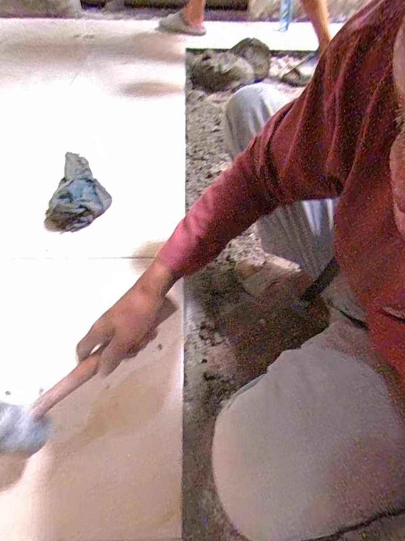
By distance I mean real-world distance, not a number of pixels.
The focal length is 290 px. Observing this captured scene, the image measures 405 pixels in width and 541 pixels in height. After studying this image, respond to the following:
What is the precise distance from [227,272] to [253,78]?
1.267 metres

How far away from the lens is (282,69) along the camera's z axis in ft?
5.858

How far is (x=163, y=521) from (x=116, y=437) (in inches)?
5.28

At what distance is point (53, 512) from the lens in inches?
16.42

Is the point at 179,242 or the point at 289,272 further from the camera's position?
the point at 289,272

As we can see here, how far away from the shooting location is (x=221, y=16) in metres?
2.003

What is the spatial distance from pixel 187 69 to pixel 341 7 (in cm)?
150.8

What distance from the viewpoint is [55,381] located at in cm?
54.0

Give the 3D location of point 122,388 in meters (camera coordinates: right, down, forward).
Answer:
(-0.142, 0.208, 0.523)

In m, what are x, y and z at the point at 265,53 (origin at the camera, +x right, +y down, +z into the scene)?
(0.326, -1.115, 1.522)

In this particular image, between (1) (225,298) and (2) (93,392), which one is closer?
(2) (93,392)

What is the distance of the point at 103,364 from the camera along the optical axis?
1.287ft

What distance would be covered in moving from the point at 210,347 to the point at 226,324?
0.064 m

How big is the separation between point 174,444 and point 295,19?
2.563m

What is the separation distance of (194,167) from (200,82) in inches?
28.31

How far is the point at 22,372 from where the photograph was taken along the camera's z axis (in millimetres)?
540

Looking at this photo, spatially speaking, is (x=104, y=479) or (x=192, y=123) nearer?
(x=104, y=479)

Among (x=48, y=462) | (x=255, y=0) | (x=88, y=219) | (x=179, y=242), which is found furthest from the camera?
(x=255, y=0)

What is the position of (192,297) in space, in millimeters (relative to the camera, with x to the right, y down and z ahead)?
(-21, 59, 650)

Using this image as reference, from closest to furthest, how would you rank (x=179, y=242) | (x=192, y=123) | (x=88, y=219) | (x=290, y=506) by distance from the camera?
(x=290, y=506) < (x=179, y=242) < (x=88, y=219) < (x=192, y=123)

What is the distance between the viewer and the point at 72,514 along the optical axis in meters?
0.417

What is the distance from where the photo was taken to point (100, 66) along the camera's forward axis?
1023mm

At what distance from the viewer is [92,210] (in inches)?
29.72
